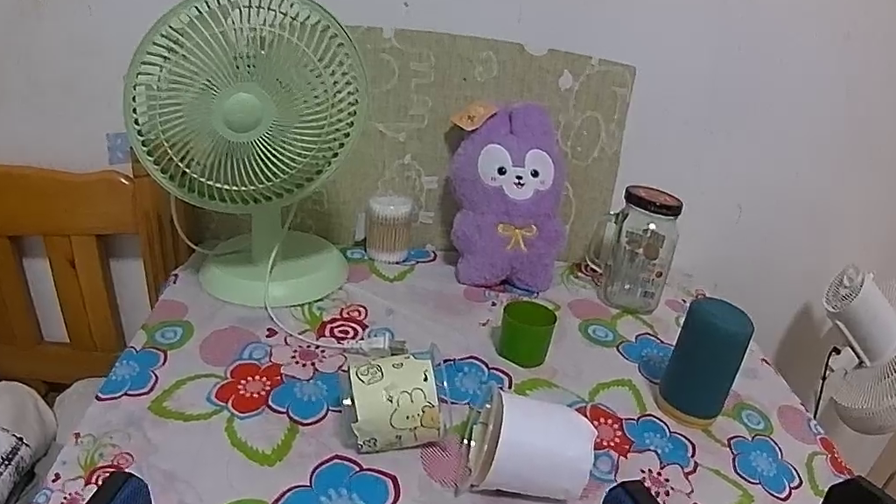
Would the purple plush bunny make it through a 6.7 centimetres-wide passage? No.
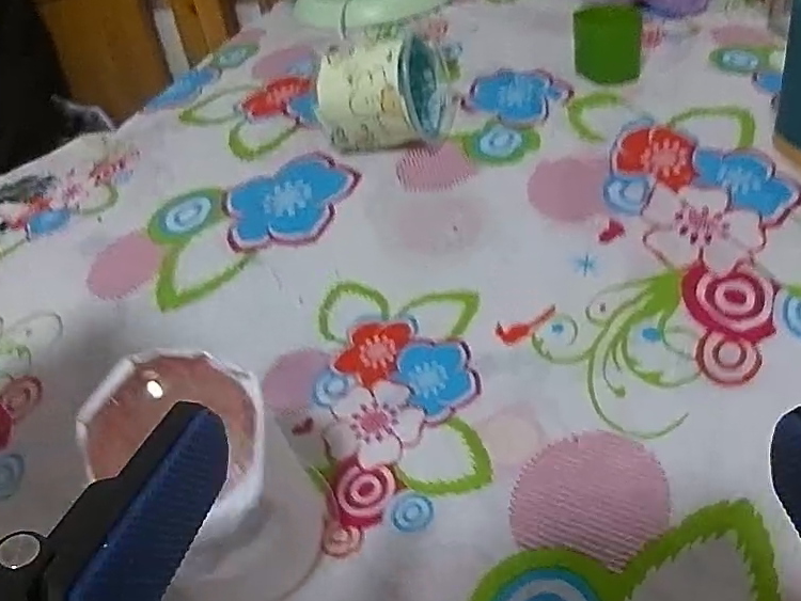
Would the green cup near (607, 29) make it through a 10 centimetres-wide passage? Yes.
